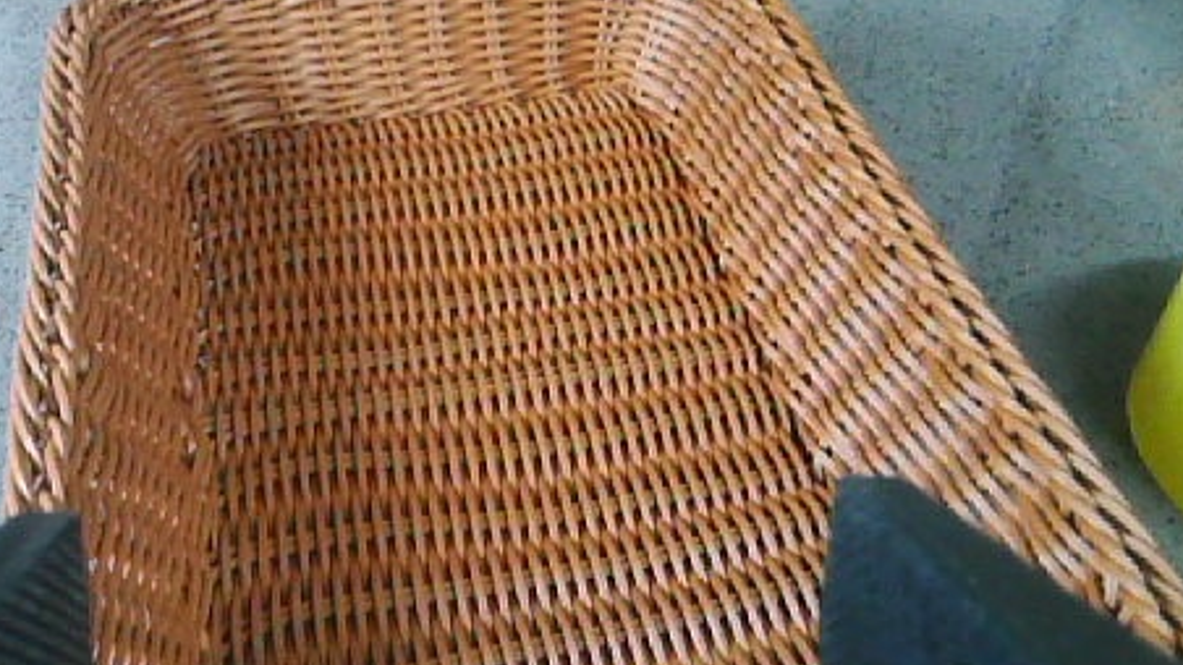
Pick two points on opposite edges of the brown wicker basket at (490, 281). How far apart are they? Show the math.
Real span ~ 24.1 cm
Edge pixels: (11, 452), (1052, 399)
Apparent span = sqrt((1052 - 11)**2 + (452 - 399)**2) = 1042 px
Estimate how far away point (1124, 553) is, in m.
0.271
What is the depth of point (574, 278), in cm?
41.1
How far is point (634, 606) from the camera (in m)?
0.322
